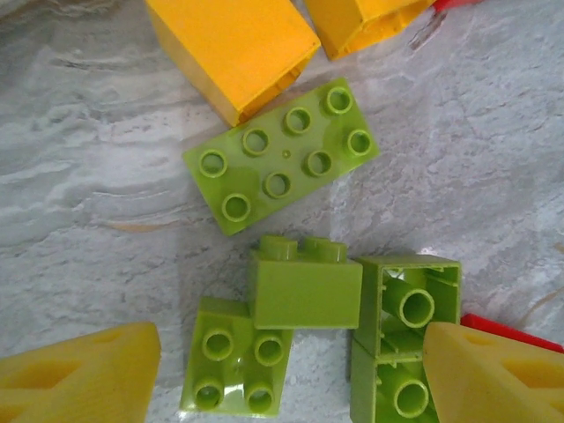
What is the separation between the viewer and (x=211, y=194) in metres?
0.115

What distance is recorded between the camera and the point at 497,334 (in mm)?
130

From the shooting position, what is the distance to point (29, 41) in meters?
0.110

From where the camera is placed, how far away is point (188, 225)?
0.403ft

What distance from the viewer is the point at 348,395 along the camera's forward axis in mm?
137

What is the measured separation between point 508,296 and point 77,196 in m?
0.177

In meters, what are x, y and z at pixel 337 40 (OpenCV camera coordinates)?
(0.018, -0.059, 0.118)

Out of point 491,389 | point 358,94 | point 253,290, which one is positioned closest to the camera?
point 491,389

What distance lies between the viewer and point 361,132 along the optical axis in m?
0.121

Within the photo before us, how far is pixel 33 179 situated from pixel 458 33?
16.9cm

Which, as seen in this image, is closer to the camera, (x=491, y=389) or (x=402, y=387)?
(x=491, y=389)

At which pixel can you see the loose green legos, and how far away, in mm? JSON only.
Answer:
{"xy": [282, 154], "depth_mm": 118}

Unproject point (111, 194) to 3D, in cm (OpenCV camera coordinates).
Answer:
(-6.0, -0.6, 11.7)

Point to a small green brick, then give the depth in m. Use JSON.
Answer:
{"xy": [304, 286], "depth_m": 0.100}

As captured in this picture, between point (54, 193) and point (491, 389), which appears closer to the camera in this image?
point (491, 389)

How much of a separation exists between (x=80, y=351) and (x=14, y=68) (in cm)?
9.5

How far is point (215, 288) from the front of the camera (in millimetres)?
126

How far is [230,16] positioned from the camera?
0.093m

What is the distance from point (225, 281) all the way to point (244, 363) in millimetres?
30
